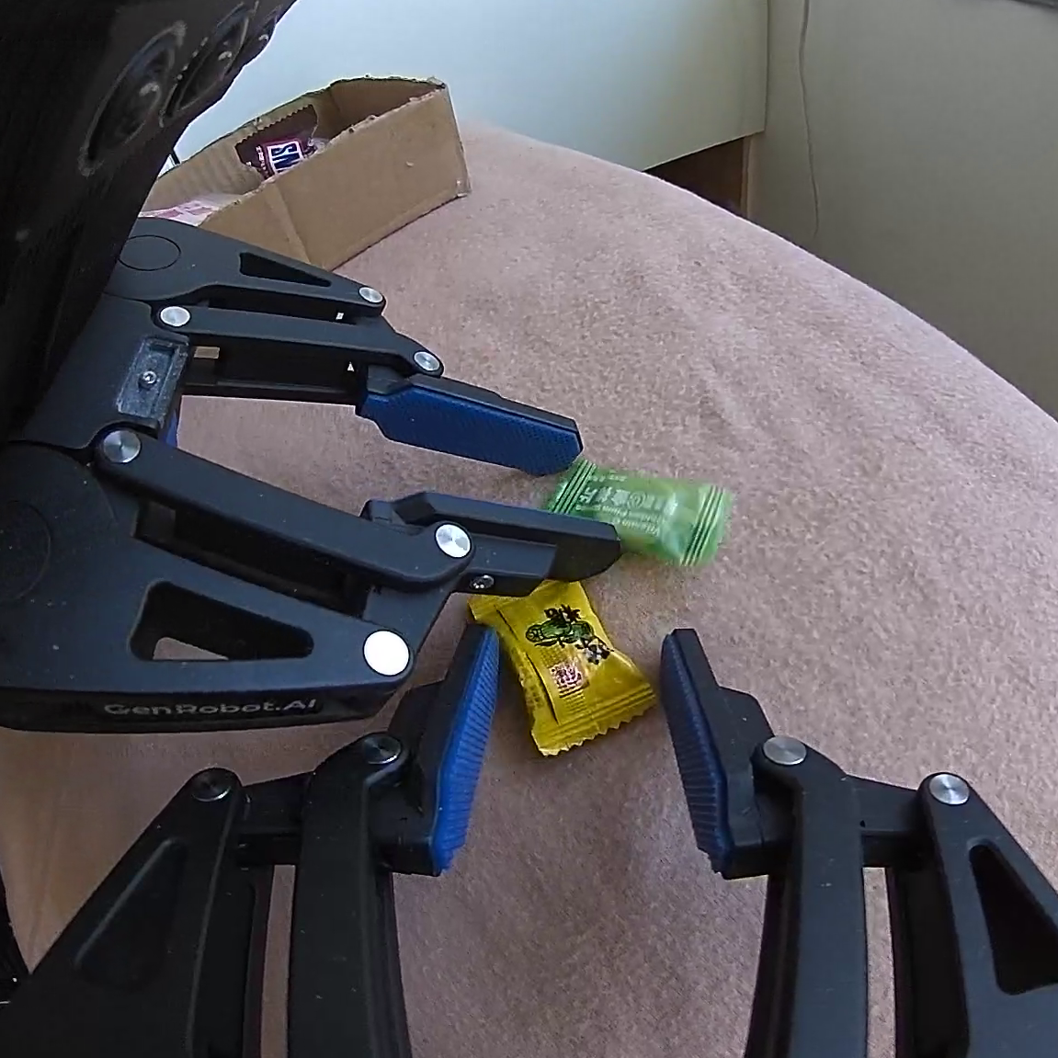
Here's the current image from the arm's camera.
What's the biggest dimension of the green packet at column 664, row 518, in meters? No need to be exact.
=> 0.05 m.
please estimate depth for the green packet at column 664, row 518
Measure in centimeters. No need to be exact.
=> 14 cm.
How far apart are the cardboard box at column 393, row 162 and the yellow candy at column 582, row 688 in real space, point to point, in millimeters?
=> 242 mm.
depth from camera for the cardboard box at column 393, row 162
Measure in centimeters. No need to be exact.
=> 22 cm.
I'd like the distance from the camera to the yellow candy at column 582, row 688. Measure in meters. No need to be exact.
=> 0.12 m.
